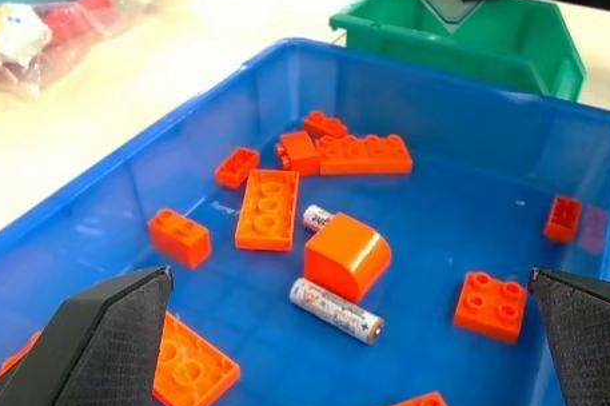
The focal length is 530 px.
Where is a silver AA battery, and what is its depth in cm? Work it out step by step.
Location: (335, 310)
Edges: (291, 288), (379, 333)
Size in the image = sqrt((379 - 291)**2 + (333 - 288)**2) = 99 px
True size ~ 4.6 cm
Depth = focal length * true size / size in the image = 530 * 4.6 / 99 = 24.6 cm
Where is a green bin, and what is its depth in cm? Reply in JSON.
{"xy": [513, 43], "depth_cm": 39.1}
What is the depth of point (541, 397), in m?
0.21
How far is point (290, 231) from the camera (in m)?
0.27
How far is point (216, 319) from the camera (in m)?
0.24
